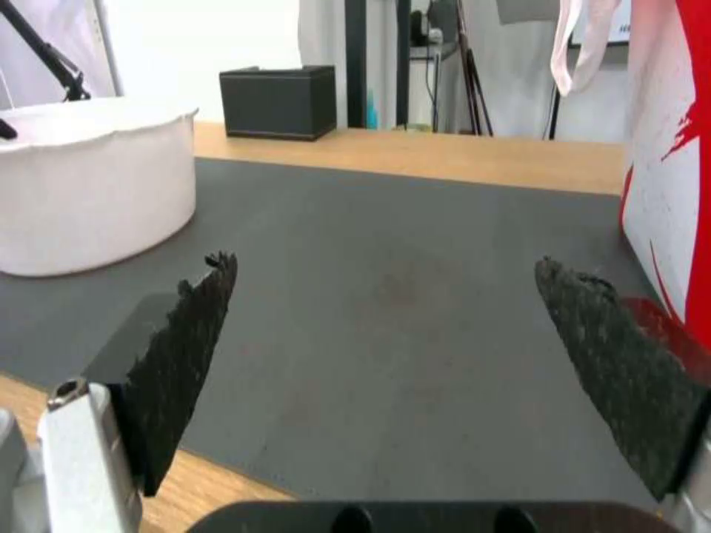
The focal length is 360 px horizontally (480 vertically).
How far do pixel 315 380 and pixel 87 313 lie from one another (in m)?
0.208

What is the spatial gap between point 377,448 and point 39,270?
1.141ft

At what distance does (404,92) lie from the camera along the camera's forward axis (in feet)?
4.598

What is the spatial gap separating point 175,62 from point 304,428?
2.984ft

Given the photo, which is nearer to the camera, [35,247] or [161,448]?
[161,448]

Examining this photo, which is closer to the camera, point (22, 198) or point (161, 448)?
point (161, 448)

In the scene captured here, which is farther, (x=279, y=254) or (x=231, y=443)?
(x=279, y=254)

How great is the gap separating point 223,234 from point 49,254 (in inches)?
5.98

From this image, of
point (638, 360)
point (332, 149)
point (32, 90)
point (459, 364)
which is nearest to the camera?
point (638, 360)

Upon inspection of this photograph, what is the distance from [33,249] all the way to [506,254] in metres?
0.434

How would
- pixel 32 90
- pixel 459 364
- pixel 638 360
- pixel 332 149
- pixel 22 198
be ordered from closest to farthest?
pixel 638 360 < pixel 459 364 < pixel 22 198 < pixel 332 149 < pixel 32 90

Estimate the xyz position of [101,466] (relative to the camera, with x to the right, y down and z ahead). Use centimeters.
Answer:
(-4.4, 2.6, 6.2)

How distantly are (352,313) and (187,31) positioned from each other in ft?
2.679

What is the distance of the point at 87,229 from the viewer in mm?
324

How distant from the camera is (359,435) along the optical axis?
199mm

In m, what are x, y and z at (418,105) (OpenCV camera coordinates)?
(0.304, -0.593, 1.775)

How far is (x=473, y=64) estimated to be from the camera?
8.205 feet

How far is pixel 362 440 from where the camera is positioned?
19.8cm

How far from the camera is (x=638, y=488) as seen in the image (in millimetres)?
169

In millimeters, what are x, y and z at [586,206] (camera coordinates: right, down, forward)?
(265, -52, 416)

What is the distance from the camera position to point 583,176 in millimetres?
496

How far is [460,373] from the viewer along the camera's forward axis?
0.756 ft

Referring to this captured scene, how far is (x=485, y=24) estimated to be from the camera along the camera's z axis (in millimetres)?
2552
